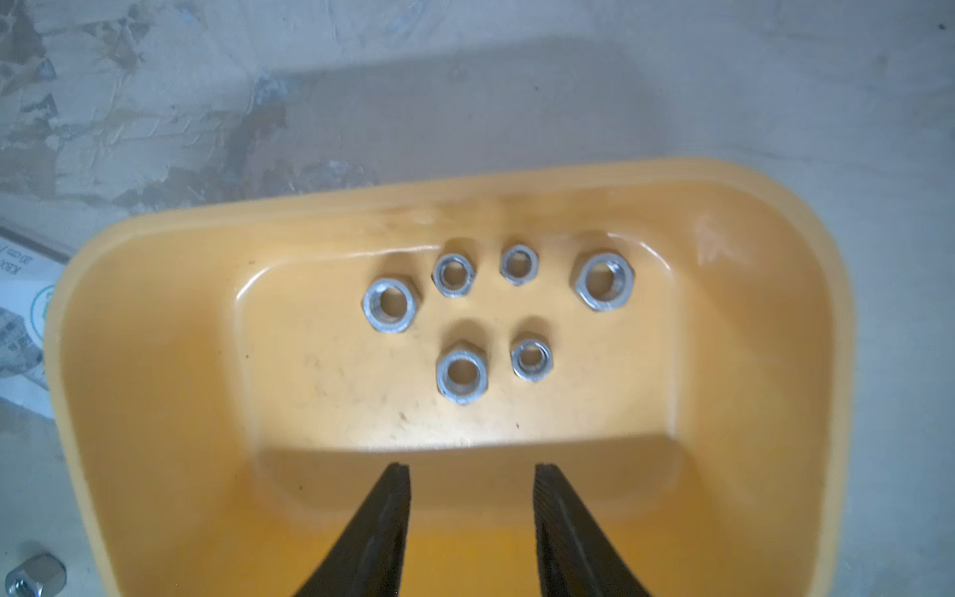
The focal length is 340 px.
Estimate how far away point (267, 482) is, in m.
0.181
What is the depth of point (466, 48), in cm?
14.9
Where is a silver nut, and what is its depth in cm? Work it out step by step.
Pixel: (462, 390)
Opposite edges: (462, 342), (462, 404)
Size in the image = 404 − 342 = 62 px
Actual size ≈ 2.7 cm
Depth = focal length × actual size ÷ size in the image = 340 × 2.7 ÷ 62 = 14.8 cm
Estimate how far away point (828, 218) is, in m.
0.151
